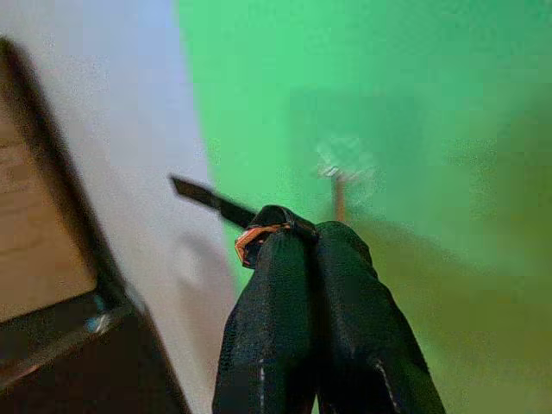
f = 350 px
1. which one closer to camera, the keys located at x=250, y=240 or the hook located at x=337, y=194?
The keys
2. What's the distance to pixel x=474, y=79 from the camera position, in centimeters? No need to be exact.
9 centimeters
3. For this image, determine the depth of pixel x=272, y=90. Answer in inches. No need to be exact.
6 inches
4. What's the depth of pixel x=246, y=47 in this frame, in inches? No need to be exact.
6 inches
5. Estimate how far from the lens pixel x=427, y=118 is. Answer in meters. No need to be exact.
0.10 meters
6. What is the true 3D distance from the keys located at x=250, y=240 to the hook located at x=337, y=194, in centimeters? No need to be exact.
5 centimeters
